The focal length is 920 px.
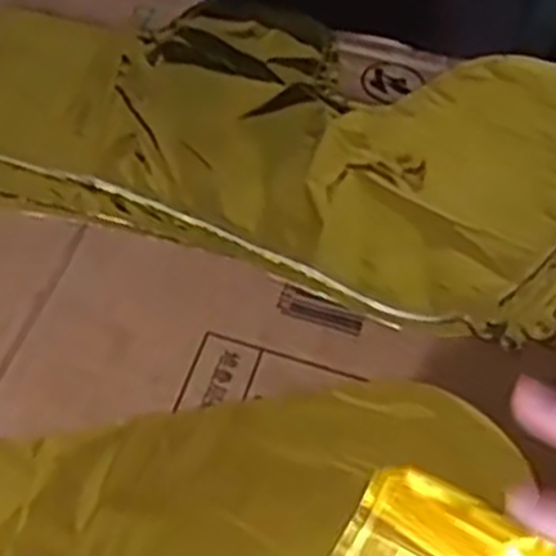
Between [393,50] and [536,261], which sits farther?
[393,50]

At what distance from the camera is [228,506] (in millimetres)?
360

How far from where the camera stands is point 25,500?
35.3 centimetres

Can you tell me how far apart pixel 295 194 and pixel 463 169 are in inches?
3.61

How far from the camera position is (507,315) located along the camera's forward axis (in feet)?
1.417

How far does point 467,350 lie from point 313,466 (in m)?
0.095

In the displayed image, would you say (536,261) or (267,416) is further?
(536,261)

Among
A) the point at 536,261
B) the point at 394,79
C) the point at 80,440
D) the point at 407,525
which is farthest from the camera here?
the point at 394,79

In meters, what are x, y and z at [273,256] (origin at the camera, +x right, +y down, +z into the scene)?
(-0.002, -0.010, 0.437)

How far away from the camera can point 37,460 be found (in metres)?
0.363

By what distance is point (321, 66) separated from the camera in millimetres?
537

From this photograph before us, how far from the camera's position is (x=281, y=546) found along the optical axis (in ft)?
1.156

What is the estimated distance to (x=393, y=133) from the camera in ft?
1.627

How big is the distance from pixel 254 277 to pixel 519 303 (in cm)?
12.6

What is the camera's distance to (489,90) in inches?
20.82

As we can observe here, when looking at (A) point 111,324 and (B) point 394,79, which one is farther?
(B) point 394,79

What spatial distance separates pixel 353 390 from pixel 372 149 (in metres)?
0.147

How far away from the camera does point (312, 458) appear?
0.375 meters

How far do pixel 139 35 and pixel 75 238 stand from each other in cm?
16.1

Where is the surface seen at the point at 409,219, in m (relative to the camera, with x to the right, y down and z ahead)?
(0.065, -0.029, 0.453)

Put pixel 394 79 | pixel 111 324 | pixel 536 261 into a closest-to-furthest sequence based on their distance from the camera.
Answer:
pixel 111 324 < pixel 536 261 < pixel 394 79

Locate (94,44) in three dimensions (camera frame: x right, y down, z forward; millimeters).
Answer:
(-109, -139, 536)

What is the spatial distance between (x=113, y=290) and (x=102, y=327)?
0.021 meters
